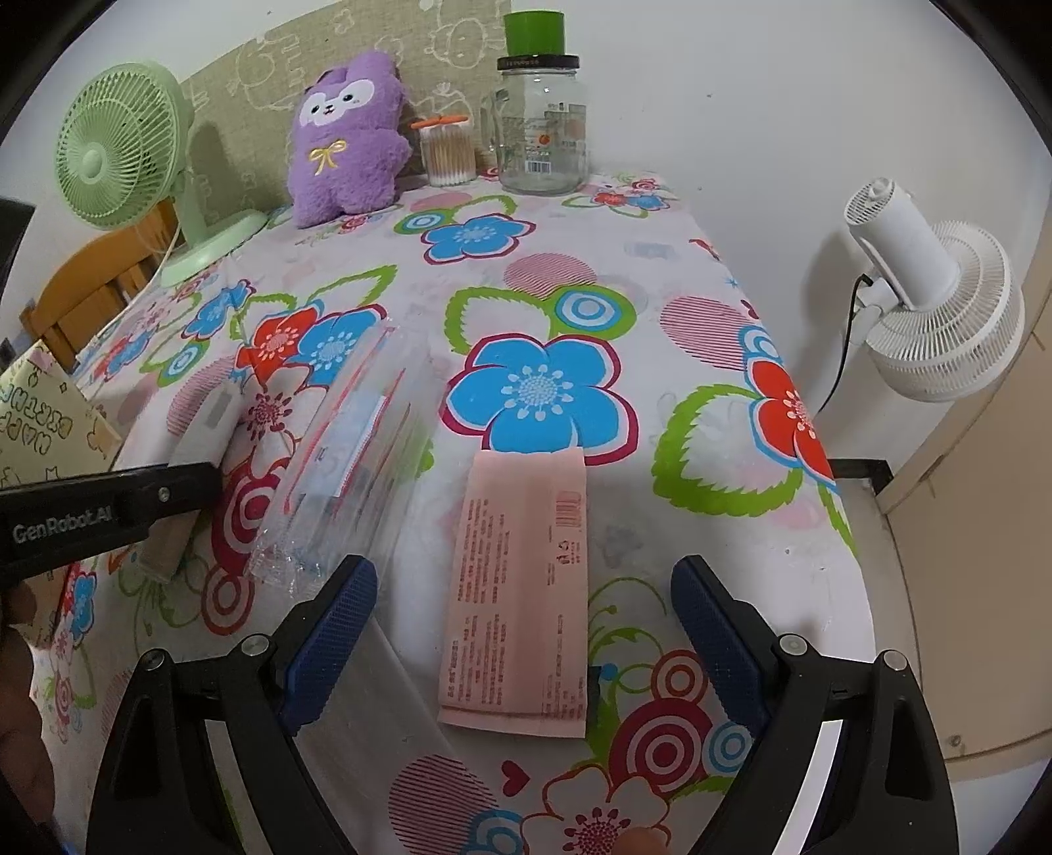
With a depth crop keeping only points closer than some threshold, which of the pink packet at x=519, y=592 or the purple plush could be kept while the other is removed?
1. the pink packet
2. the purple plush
1. the pink packet
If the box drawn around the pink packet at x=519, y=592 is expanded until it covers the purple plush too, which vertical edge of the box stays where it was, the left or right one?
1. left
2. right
2. right
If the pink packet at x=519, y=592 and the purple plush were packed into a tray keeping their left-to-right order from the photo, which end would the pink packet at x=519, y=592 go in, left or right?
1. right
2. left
1. right
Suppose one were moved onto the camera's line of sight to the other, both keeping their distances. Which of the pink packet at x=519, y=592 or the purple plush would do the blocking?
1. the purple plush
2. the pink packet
2. the pink packet
